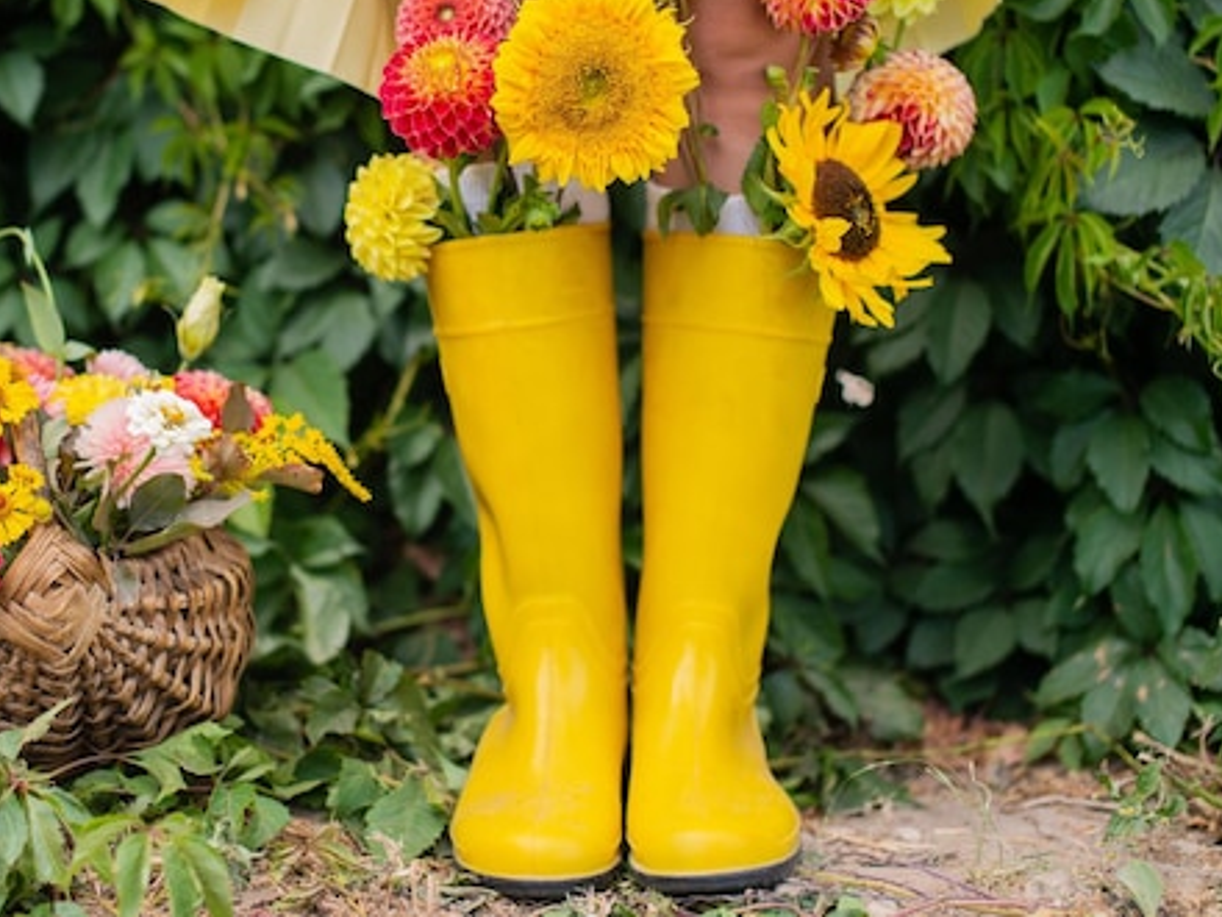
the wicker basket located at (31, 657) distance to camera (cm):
153
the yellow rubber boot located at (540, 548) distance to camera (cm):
157
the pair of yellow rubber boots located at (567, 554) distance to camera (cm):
157
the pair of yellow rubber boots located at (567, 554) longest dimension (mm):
337
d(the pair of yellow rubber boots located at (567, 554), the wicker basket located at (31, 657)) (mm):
289
